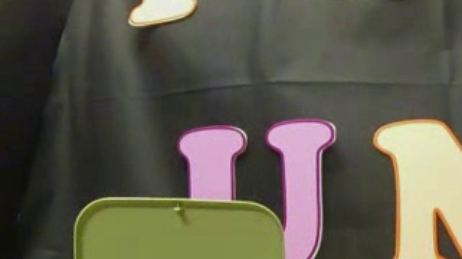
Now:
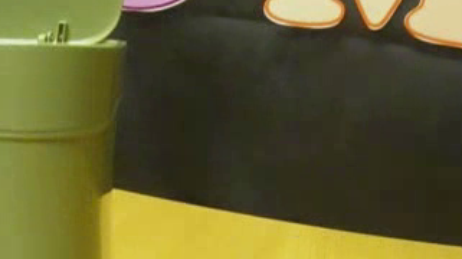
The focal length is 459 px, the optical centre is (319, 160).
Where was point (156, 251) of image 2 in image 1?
out of view
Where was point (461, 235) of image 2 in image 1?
out of view
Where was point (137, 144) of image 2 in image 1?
out of view
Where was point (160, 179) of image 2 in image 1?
out of view
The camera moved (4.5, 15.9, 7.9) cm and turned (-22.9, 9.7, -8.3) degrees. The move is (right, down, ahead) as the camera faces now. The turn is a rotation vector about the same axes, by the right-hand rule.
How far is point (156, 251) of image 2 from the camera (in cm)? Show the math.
In image 1: out of view, so can't triangulate
Estimated depth: about 53.6 cm
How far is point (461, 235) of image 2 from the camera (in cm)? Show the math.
In image 1: out of view, so can't triangulate
Estimated depth: about 72.7 cm
